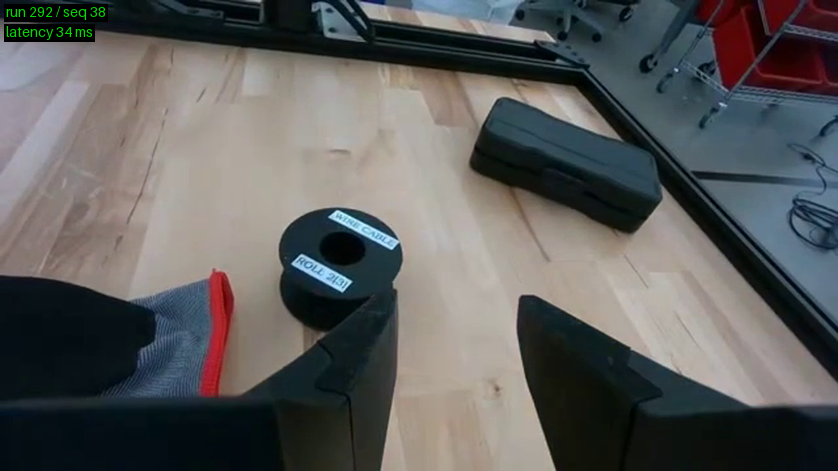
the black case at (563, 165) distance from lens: 34.4cm.
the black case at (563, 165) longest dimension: 15.4cm.
